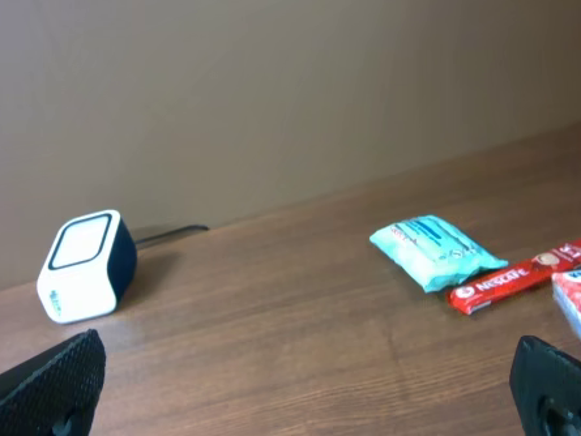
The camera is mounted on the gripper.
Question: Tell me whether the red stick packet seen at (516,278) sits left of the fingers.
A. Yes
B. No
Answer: B.

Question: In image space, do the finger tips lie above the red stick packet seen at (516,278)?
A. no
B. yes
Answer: A.

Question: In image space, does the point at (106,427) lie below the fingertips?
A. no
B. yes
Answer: B.

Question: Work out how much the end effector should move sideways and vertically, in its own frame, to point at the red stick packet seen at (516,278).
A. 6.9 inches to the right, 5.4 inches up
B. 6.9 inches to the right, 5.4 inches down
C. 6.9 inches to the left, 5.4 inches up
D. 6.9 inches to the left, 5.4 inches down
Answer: B.

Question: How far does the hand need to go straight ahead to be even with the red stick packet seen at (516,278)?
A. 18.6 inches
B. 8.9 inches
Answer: B.

